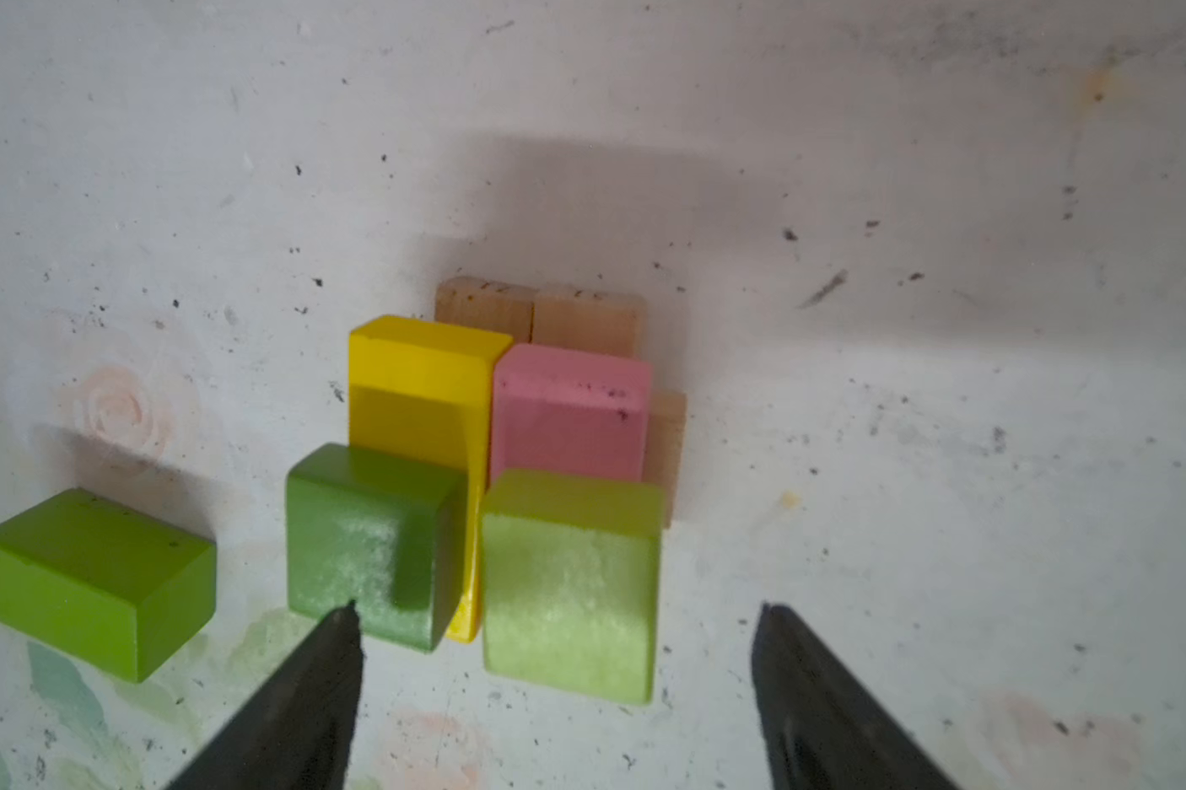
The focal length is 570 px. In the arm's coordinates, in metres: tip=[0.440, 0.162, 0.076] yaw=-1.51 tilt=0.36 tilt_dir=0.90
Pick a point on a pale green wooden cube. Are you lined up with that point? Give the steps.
Pale green wooden cube: at (569, 586)
Where the gripper would land: (552, 639)
Offset right in the image ≈ 0.003 m
Offset up in the image ≈ 0.010 m
Image right, in the arm's axes = (cos(yaw), sin(yaw)) = (cos(-1.51), sin(-1.51)) = (0.061, -0.998)
Image up, in the arm's axes = (-sin(yaw), cos(yaw)) = (0.998, 0.061)
Move = offset right × image right + offset up × image up = 0.003 × (0.061, -0.998) + 0.010 × (0.998, 0.061) = (0.010, -0.002) m
Target = tip + move = (0.440, 0.162) + (0.010, -0.002) = (0.450, 0.160) m
Distance to move = √(0.010² + (-0.002)²) = 0.010 m
Lined up (within 0.02 m)? 0.010 < 0.02, so yes
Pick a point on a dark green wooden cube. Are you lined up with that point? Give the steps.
Dark green wooden cube: at (369, 541)
Where the gripper would land: (552, 639)
Offset right in the image ≈ -0.033 m
Offset up in the image ≈ 0.011 m
Image right, in the arm's axes = (cos(yaw), sin(yaw)) = (cos(-1.51), sin(-1.51)) = (0.061, -0.998)
Image up, in the arm's axes = (-sin(yaw), cos(yaw)) = (0.998, 0.061)
Move = offset right × image right + offset up × image up = -0.033 × (0.061, -0.998) + 0.011 × (0.998, 0.061) = (0.009, 0.034) m
Target = tip + move = (0.440, 0.162) + (0.009, 0.034) = (0.449, 0.196) m
Distance to move = √(0.009² + 0.034²) = 0.035 m
Lined up (within 0.02 m)? 0.035 ≥ 0.02, so no
